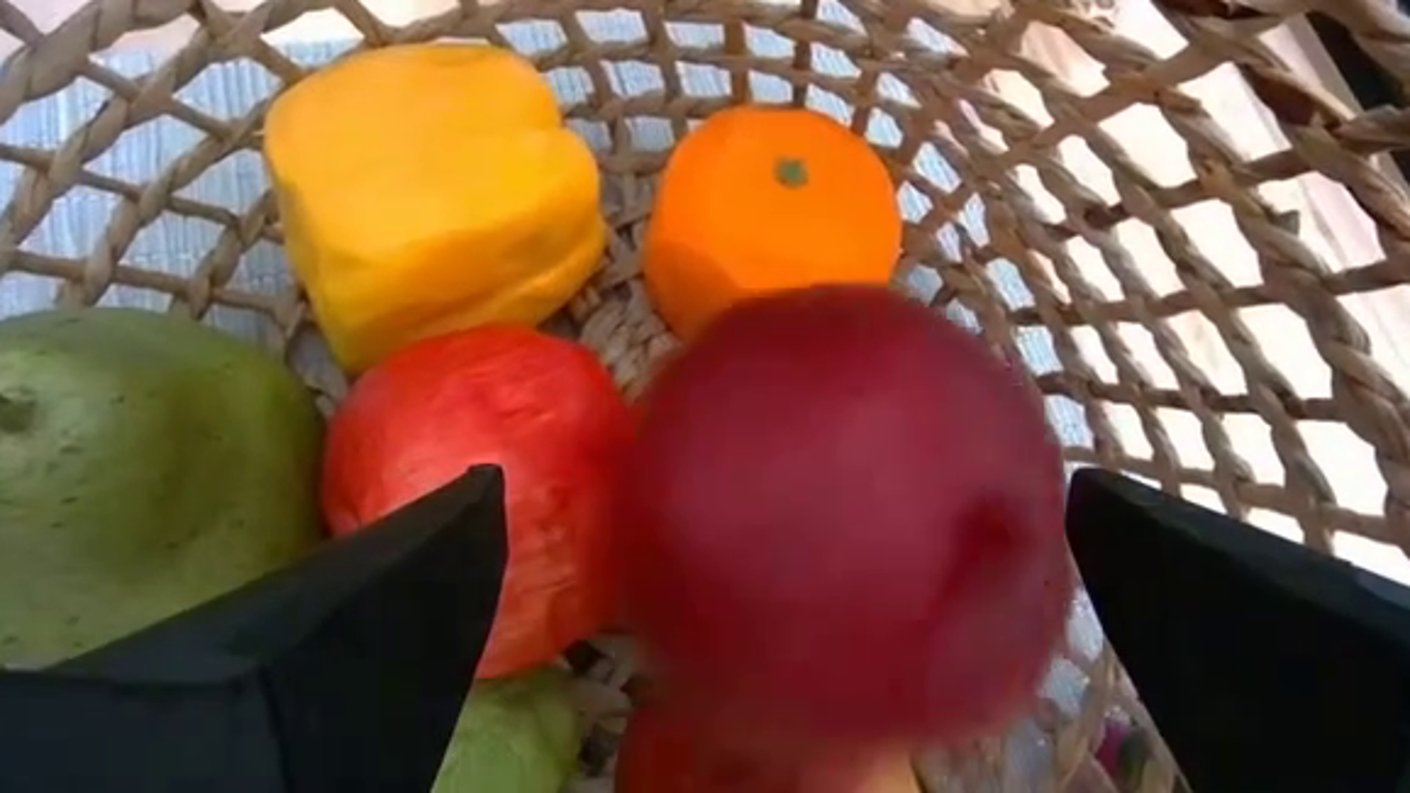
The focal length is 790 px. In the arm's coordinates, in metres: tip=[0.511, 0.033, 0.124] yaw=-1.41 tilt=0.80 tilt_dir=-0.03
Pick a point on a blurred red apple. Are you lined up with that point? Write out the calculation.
Blurred red apple: pixel (845, 516)
Spot straight below the gripper: (802, 496)
Error right in the image ≈ 0.006 m
Error up in the image ≈ -0.003 m
Image right, in the arm's axes = (cos(yaw), sin(yaw)) = (cos(-1.41), sin(-1.41)) = (0.160, -0.987)
Image up, in the arm's axes = (-sin(yaw), cos(yaw)) = (0.987, 0.160)
Move = error right × image right + error up × image up = 0.006 × (0.160, -0.987) + (-0.003) × (0.987, 0.160) = (-0.002, -0.006) m
Target = tip + move = (0.511, 0.033) + (-0.002, -0.006) = (0.509, 0.027) m
Distance to move = √((-0.002)² + (-0.006)²) = 0.006 m
Lined up (within 0.02 m)? 0.006 < 0.02, so yes
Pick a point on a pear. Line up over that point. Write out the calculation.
Pear: pixel (98, 491)
Spot straight below the gripper: (802, 496)
Error right in the image ≈ -0.107 m
Error up in the image ≈ 0.004 m
Image right, in the arm's axes = (cos(yaw), sin(yaw)) = (cos(-1.41), sin(-1.41)) = (0.160, -0.987)
Image up, in the arm's axes = (-sin(yaw), cos(yaw)) = (0.987, 0.160)
Move = error right × image right + error up × image up = -0.107 × (0.160, -0.987) + 0.004 × (0.987, 0.160) = (-0.013, 0.106) m
Target = tip + move = (0.511, 0.033) + (-0.013, 0.106) = (0.498, 0.139) m
Distance to move = √((-0.013)² + 0.106²) = 0.107 m
Lined up before moving (within 0.02 m)? 0.107 ≥ 0.02, so no
